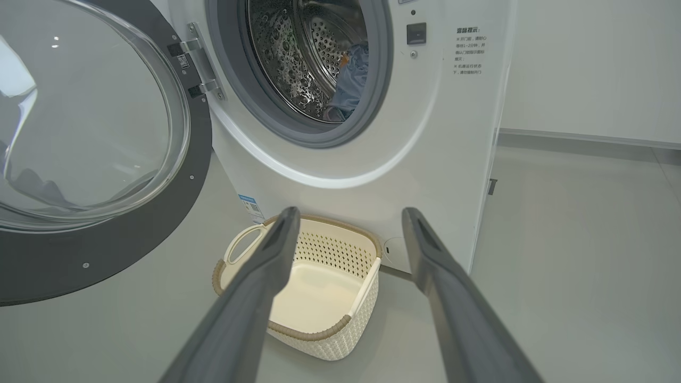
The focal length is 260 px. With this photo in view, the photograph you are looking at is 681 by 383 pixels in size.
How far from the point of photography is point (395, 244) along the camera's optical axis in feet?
1.624

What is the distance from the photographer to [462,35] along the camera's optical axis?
0.256 meters

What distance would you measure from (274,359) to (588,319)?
55.4 cm

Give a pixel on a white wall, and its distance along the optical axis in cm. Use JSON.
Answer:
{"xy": [585, 69], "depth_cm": 65.2}

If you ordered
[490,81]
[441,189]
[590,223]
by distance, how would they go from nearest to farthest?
[490,81] → [441,189] → [590,223]

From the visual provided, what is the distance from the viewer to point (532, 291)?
493mm

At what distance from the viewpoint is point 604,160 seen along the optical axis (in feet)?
2.443

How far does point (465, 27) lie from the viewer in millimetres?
251

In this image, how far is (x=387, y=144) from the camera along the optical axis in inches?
15.33

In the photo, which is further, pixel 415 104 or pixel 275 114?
pixel 275 114

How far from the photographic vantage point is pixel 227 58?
0.432 m

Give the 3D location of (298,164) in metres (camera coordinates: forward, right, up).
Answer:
(0.495, -0.080, 0.093)

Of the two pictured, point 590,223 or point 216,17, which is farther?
point 590,223

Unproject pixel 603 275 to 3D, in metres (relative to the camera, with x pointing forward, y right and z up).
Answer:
(0.484, 0.506, -0.119)

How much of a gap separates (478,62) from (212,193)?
3.109 ft

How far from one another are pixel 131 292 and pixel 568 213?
3.608ft

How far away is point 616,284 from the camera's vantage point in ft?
1.525

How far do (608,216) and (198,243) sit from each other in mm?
1064

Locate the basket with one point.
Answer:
[319,332]
